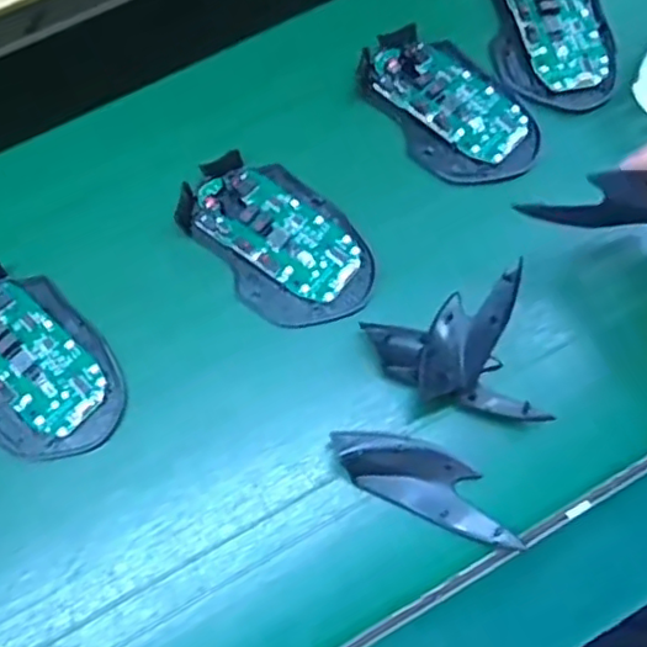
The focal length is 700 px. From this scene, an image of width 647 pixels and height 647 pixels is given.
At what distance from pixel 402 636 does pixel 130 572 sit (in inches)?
5.27

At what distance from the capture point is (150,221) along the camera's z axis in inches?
17.76

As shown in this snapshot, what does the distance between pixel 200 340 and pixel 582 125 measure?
0.260 m

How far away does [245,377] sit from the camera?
37.3 cm

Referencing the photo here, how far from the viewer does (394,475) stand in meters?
0.351

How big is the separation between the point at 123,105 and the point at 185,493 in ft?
0.982

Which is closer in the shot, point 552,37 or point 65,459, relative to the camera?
point 65,459

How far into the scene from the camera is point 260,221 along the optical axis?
1.285ft

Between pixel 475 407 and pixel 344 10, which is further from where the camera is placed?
pixel 344 10

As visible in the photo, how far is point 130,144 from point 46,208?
0.253 feet

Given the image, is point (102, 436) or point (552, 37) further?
point (552, 37)

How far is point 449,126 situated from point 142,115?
22.2 cm

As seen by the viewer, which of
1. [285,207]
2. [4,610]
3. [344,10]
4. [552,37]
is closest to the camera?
[4,610]

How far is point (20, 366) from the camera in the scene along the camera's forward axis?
35.8 cm

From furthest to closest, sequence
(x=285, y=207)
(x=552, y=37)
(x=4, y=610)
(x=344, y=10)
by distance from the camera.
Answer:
(x=344, y=10) → (x=552, y=37) → (x=285, y=207) → (x=4, y=610)

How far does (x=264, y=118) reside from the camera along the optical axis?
51.9 centimetres

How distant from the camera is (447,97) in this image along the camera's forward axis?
421 mm

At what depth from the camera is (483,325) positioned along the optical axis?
1.233 ft

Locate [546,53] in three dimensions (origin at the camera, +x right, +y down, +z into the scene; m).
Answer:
(0.134, -0.163, 0.432)

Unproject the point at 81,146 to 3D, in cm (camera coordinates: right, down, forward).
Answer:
(-16.8, -12.4, 48.1)

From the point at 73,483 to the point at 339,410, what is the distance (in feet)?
0.462

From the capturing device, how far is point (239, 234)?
15.26 inches

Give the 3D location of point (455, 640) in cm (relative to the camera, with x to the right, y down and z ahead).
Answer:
(6.2, 14.9, 33.5)
